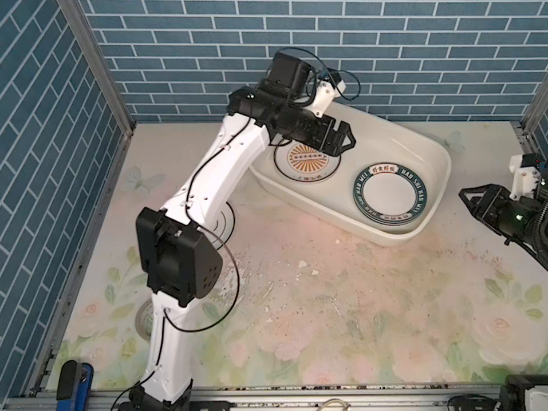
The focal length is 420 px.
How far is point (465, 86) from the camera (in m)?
1.179
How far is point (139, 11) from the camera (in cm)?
98.9
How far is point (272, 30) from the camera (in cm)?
103.7
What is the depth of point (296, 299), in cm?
90.8
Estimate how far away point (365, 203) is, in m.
1.031
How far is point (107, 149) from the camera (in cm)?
117.1
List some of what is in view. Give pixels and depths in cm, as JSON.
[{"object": "beige rubber band loop", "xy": [318, 409], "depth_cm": 78.0}]
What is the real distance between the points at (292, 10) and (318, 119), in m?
0.363
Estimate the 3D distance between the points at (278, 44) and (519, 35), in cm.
59.9
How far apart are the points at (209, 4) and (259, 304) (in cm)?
68.5
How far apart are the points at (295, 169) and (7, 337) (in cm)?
68.3
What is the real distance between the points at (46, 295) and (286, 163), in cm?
61.1
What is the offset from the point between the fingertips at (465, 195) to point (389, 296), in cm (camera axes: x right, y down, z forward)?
-12.2, 22.8, 11.7
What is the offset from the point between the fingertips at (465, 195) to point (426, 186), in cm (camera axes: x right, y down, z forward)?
0.6, 0.0, 28.9
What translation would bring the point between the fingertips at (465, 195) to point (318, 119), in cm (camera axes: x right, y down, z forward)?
-27.7, -14.1, -2.2
